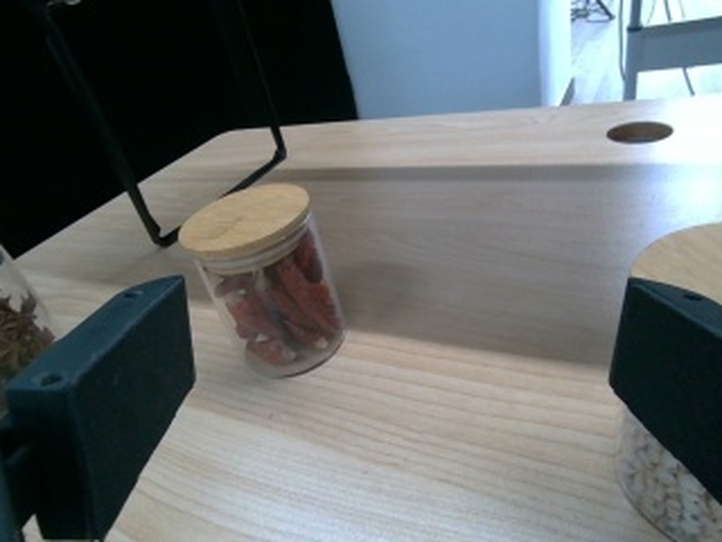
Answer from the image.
Ignore everything else; how wide is the chilli jar @ (x=269, y=281)? Reply in plain English. Answer: Side to side, the width of the chilli jar @ (x=269, y=281) is about 6.0cm.
What does the chilli jar @ (x=269, y=281) measure lengthwise? Reply in plain English. Answer: From one end to the other, the chilli jar @ (x=269, y=281) is roughly 10.3cm.
Tell me the distance from the viewpoint to the chilli jar @ (x=269, y=281). Reply in plain English. Answer: The camera is separated from the chilli jar @ (x=269, y=281) by 23.8cm.
